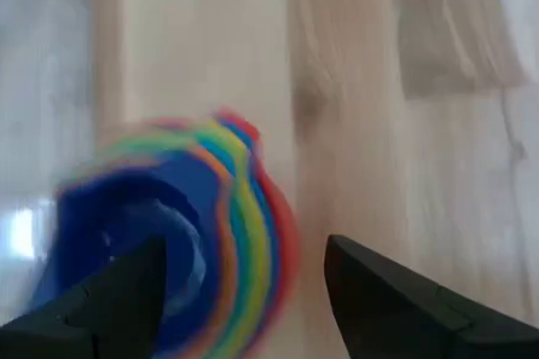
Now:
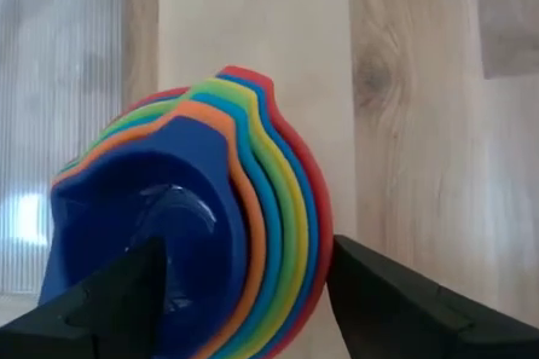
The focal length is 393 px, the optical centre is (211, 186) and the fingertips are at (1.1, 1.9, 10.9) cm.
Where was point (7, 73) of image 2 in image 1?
out of view
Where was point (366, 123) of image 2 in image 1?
[305, 145]
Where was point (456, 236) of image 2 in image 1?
[387, 242]
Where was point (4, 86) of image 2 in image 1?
out of view
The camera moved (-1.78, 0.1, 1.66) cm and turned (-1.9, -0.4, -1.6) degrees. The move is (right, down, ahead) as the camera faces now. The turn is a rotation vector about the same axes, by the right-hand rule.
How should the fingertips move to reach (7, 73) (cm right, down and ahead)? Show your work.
Same point in image 1: out of view, so can't triangulate
Depth ~ 22.9 cm
Right of the camera ~ -12.0 cm
Down from the camera ~ -6.7 cm
Offset = (right, down, depth) - fingertips = (-12.0, -6.7, 22.9) - (1.1, 1.9, 10.9) = (-13.1, -8.6, 12.0) cm
Is that point where the fingertips would close? no
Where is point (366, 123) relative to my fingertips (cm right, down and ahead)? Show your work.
Same point in image 1: (305, 145)
Lens distortion: small
With the camera's turn undone = (305, 145) rotated by (1.9, 0.4, 1.6) degrees = (310, 134)
Parallax in x = 310 - 366 = -56 px
Pixels from centre = 310 - 211 = 99 px
Depth = (focal length * move right - pixels from centre * move ahead) / parallax = (393 * (-1.78) - 99 * 1.66) / (-56) = (-699.54 - 164.34) / (-56) = -863.88 / (-56) = 15.4 cm
Right of the camera = (x - centre x) * depth / focal length = (366 - 211) * 15.4 / 393 = 6.1 cm
Down from the camera = (y - centre y) * depth / focal length = (123 - 186) * 15.4 / 393 = -2.5 cm
Offset = (right, down, depth) - fingertips = (6.1, -2.5, 15.4) - (1.1, 1.9, 10.9) = (5.0, -4.4, 4.5) cm
Is that point where the fingertips would close? no
